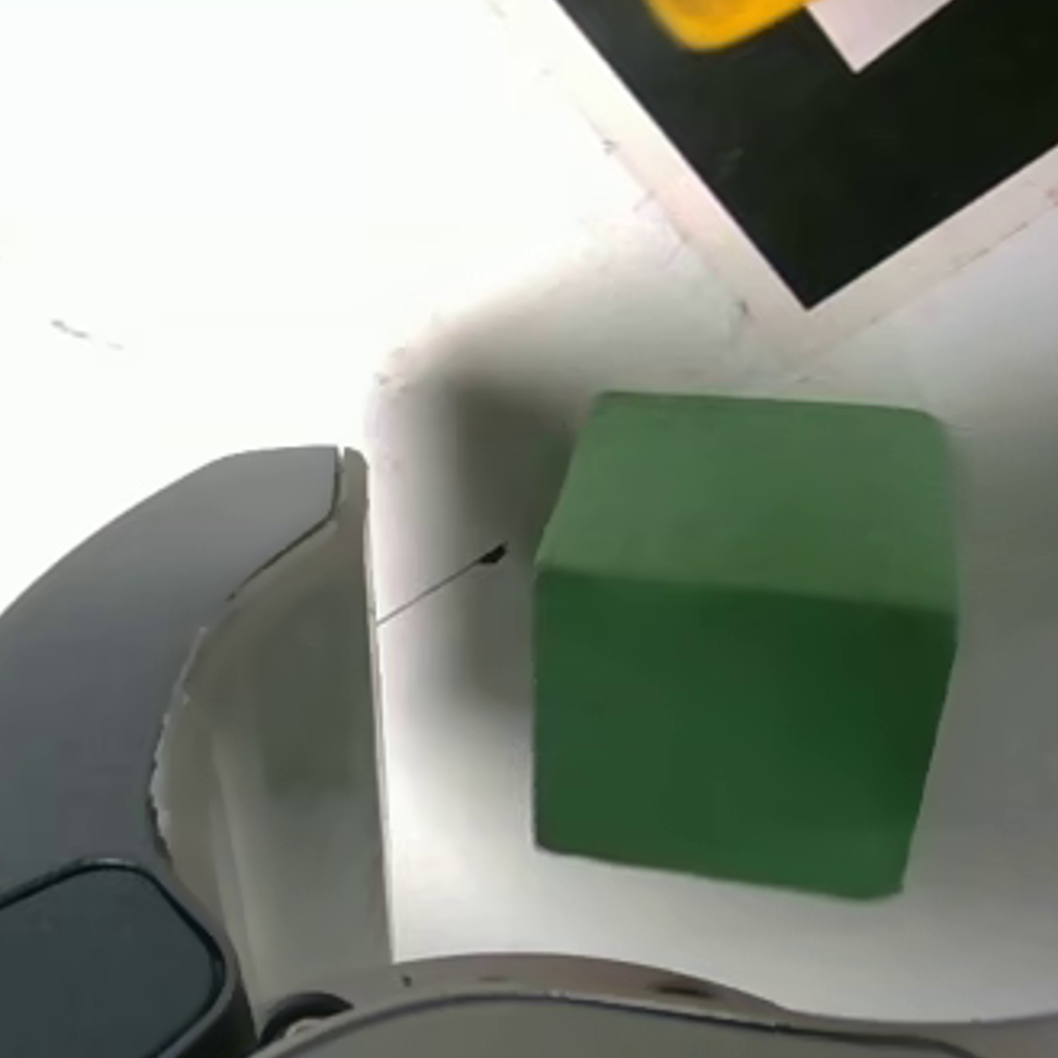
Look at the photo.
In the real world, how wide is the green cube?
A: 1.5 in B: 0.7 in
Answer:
A
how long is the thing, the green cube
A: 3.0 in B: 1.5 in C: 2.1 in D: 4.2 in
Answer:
C
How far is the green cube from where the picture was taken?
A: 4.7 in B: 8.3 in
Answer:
A
